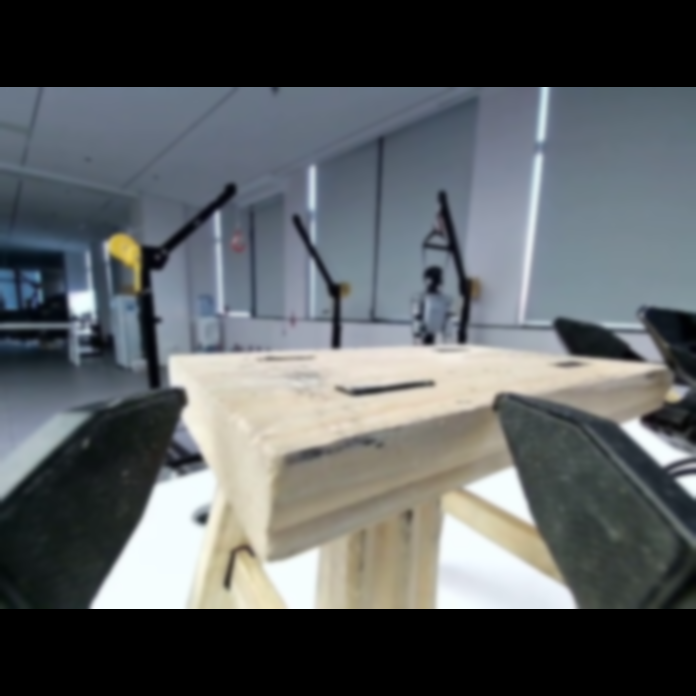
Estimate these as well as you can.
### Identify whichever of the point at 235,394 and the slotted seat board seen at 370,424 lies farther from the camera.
the point at 235,394

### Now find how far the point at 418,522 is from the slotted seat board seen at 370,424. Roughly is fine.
54 mm

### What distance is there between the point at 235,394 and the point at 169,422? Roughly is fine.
20 mm

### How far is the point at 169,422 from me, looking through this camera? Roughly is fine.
87 mm

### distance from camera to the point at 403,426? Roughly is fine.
78 mm

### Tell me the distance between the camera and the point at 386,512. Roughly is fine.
81 mm

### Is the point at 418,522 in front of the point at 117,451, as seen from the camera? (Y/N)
N

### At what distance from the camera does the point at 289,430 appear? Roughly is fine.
72 mm

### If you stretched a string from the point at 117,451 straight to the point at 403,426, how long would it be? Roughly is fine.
61 mm

